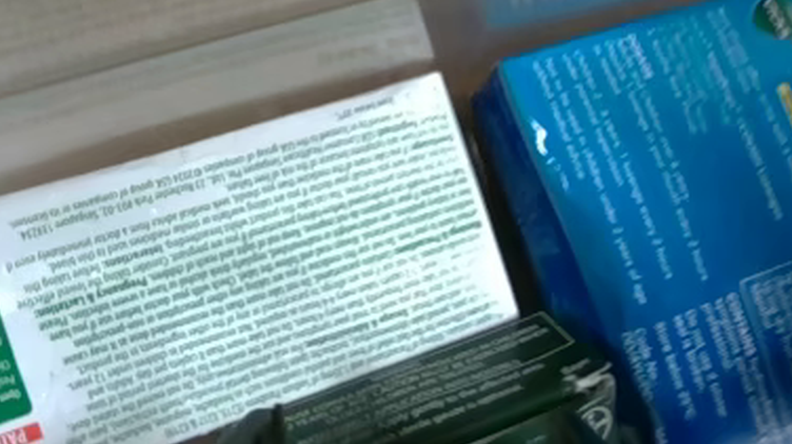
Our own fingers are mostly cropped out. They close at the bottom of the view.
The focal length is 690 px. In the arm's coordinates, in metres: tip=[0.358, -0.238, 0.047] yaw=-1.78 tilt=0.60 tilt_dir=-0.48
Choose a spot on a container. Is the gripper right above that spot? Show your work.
Container: pixel (13, 34)
Spot straight below the gripper: (408, 436)
Error right in the image ≈ -0.078 m
Error up in the image ≈ 0.073 m
Image right, in the arm's axes = (cos(yaw), sin(yaw)) = (cos(-1.78), sin(-1.78)) = (-0.208, -0.978)
Image up, in the arm's axes = (-sin(yaw), cos(yaw)) = (0.978, -0.208)
Move = error right * image right + error up * image up = -0.078 * (-0.208, -0.978) + 0.073 * (0.978, -0.208) = (0.088, 0.061) m
Target = tip + move = (0.358, -0.238) + (0.088, 0.061) = (0.446, -0.177) m
Distance to move = sqrt(0.088^2 + 0.061^2) = 0.107 m
Lined up (within 0.02 m)? 0.107 >= 0.02, so no
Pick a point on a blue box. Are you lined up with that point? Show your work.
Blue box: pixel (694, 137)
Spot straight below the gripper: (408, 436)
Error right in the image ≈ 0.058 m
Error up in the image ≈ 0.050 m
Image right, in the arm's axes = (cos(yaw), sin(yaw)) = (cos(-1.78), sin(-1.78)) = (-0.208, -0.978)
Image up, in the arm's axes = (-sin(yaw), cos(yaw)) = (0.978, -0.208)
Move = error right * image right + error up * image up = 0.058 * (-0.208, -0.978) + 0.050 * (0.978, -0.208) = (0.037, -0.067) m
Target = tip + move = (0.358, -0.238) + (0.037, -0.067) = (0.395, -0.305) m
Distance to move = sqrt(0.037^2 + (-0.067)^2) = 0.077 m
Lined up (within 0.02 m)? 0.077 >= 0.02, so no
